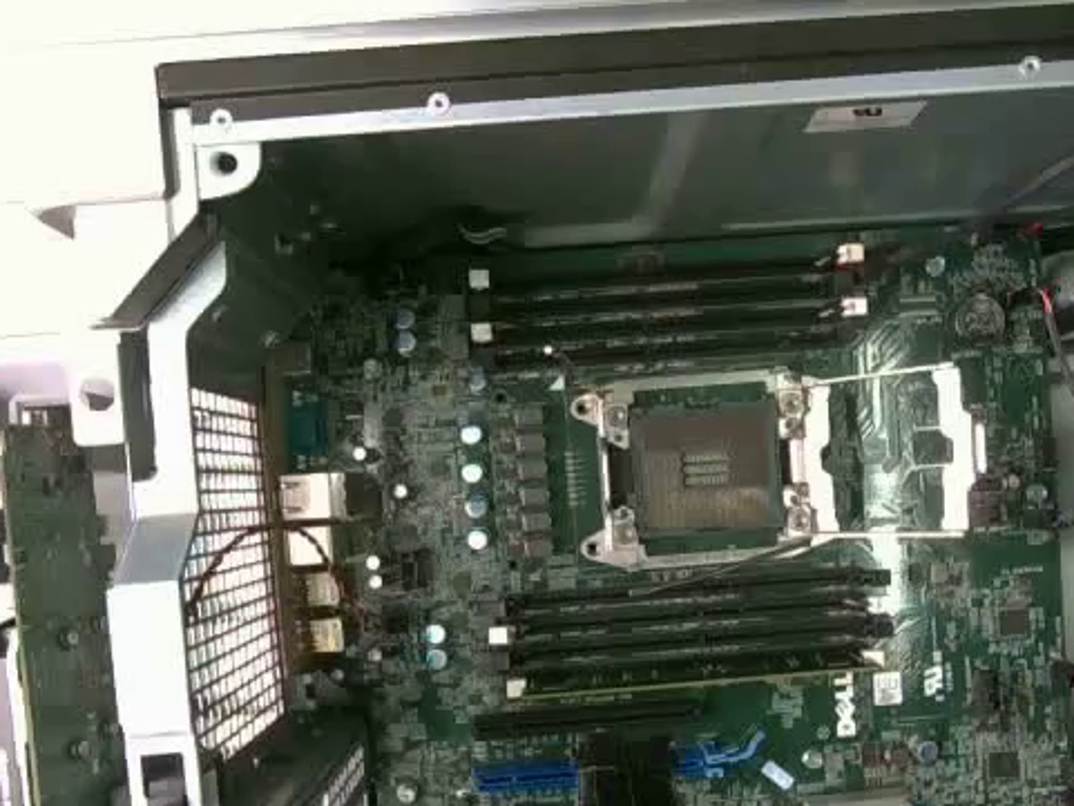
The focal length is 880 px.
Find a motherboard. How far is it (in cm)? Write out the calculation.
Position in the image: (715, 496)
Endpoints: (297, 600), (1058, 559)
Size in pixels = √((1058 - 297)² + (600 - 559)²) = 762 px
True size ≈ 30.5 cm
Depth = focal length × true size / size in pixels = 880 × 30.5 / 762 = 35.2 cm
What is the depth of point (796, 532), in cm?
35.0
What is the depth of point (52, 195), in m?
0.20
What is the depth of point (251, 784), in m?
0.27
